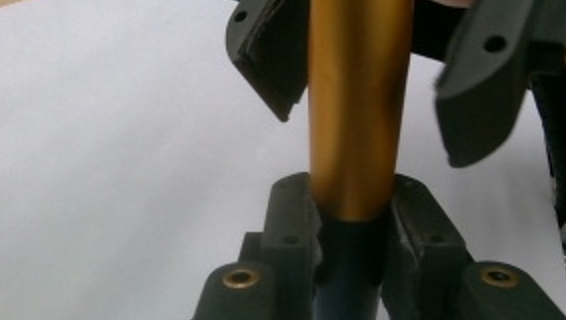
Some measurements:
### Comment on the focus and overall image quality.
The image is somewhat soft and grainy, with slightly dim lighting.

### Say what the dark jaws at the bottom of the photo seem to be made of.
They seem to be made of dark plastic, with brass-coloured metal fittings.

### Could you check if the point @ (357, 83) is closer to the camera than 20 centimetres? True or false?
true

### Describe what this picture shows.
Dark gripper jaws close around the black section of a gold-and-black cylindrical object in front of a plain whitish surface, with two more dark jaw-like parts near the top.

